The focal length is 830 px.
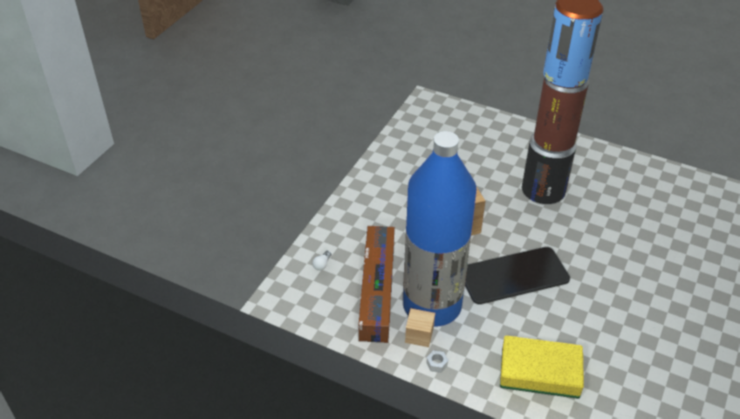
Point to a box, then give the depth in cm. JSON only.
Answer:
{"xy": [377, 285], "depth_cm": 120.2}

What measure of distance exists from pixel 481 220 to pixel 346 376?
831mm

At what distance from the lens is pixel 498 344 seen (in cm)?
117.5

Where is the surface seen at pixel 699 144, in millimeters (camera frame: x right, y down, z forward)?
(1042, -206, 2640)

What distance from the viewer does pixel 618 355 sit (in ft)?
3.81

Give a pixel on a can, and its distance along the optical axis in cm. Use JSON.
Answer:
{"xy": [572, 42], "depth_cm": 116.1}

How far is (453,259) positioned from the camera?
1.10 meters

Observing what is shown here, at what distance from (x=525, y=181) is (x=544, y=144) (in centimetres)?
9.2

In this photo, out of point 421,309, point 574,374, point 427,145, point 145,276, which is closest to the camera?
point 145,276

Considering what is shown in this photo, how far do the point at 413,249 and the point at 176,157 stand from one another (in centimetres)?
163.4

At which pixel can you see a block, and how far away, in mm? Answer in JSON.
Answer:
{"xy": [420, 327], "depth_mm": 1152}

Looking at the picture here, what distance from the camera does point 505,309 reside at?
1.22 m

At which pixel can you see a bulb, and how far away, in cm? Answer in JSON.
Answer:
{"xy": [321, 261], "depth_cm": 126.0}

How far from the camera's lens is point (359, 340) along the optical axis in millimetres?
1174

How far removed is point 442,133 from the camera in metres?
1.02

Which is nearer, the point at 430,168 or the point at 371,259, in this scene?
the point at 430,168

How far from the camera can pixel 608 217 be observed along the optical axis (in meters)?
1.36

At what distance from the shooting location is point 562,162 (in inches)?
51.62

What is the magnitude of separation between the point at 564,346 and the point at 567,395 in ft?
0.22

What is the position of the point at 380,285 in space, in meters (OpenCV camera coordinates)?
(0.016, 0.110, 1.201)

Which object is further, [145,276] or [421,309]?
[421,309]
